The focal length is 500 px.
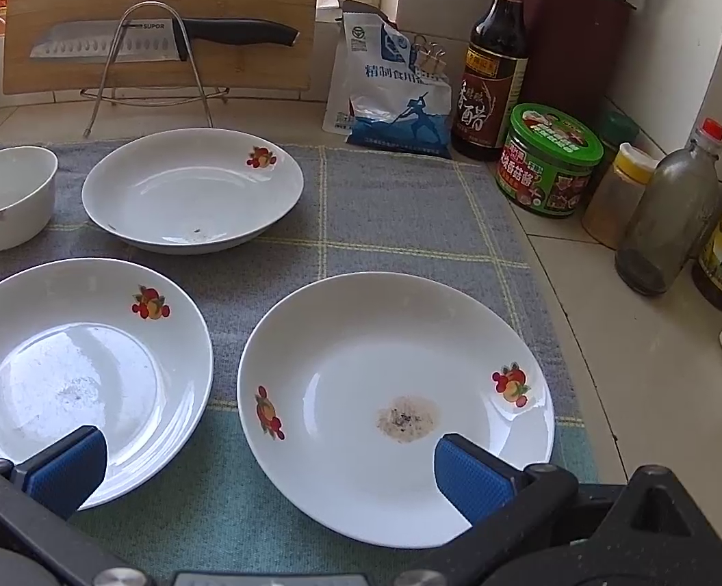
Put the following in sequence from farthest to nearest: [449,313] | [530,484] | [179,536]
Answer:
[449,313]
[179,536]
[530,484]

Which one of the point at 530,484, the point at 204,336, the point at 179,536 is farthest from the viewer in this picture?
the point at 204,336

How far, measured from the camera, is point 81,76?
468 millimetres

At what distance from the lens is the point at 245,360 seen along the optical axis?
27.3cm

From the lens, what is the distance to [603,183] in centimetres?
48.1

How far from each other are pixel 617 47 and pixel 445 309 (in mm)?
408

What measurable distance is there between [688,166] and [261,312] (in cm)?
37.9

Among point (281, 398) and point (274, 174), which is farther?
point (274, 174)

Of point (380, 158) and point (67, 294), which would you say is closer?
point (67, 294)

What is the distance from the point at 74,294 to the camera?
0.306m

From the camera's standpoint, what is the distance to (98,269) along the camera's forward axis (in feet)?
1.020

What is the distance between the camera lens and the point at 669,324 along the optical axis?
422 mm

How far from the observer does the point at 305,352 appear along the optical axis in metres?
0.312

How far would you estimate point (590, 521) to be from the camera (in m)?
0.083

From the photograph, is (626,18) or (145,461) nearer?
(145,461)

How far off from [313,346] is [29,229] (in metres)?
0.250

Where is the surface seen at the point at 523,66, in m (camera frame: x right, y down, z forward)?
(0.186, -0.245, 0.501)

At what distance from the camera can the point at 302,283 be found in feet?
1.228

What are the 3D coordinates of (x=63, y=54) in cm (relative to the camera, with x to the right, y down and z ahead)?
(-31.7, -27.4, 45.2)

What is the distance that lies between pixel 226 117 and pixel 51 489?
0.546m

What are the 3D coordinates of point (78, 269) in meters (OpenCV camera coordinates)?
(-0.190, -0.018, 0.307)

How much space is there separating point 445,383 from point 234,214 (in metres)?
0.222

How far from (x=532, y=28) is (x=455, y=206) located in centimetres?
23.6
